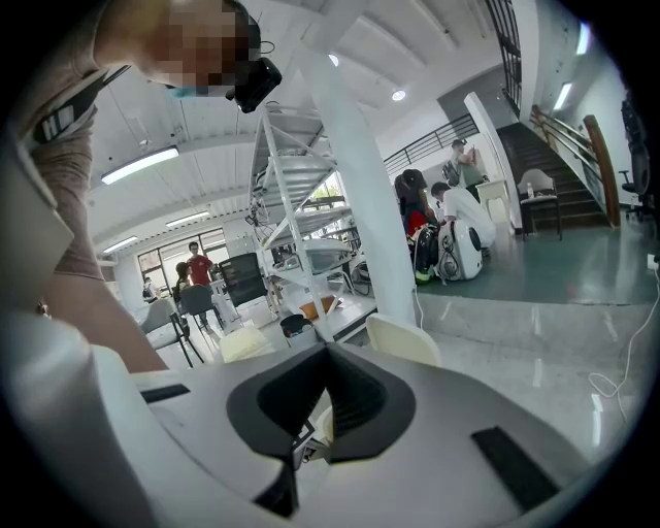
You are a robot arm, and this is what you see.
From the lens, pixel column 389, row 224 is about 91.7 centimeters away.
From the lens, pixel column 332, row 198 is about 615.2 centimeters away.
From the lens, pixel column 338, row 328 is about 102.2 centimeters away.
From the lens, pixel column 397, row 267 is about 93.4 centimeters away.
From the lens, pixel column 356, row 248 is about 394.3 centimeters away.
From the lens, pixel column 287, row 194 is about 84.4 centimeters away.
